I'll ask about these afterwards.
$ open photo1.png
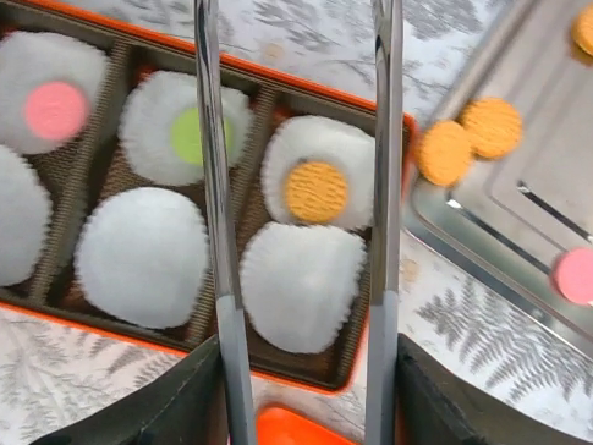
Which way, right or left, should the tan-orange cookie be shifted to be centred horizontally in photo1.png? left
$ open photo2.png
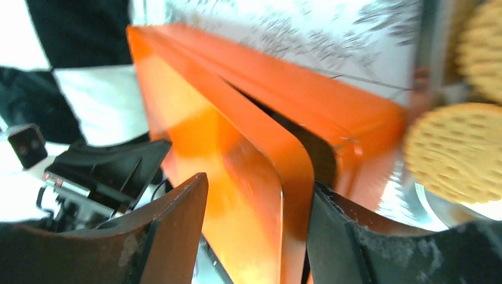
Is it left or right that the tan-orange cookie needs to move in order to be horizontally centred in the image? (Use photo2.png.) left
